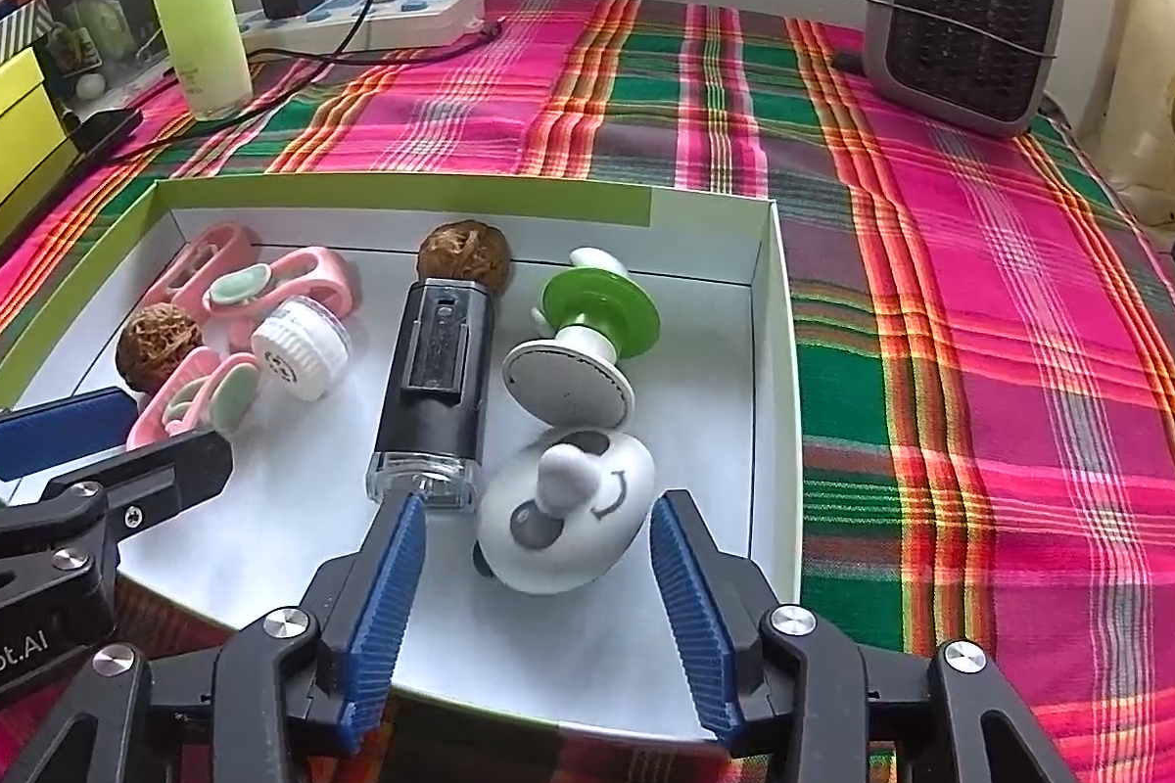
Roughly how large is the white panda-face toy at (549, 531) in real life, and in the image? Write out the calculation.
Actual size ≈ 4.2 cm
Opposite edges: (517, 590), (607, 429)
Apparent size = √((607 - 517)² + (590 - 429)²) = 184 px
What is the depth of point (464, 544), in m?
0.142
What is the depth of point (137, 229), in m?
0.208
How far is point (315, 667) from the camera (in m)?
0.072
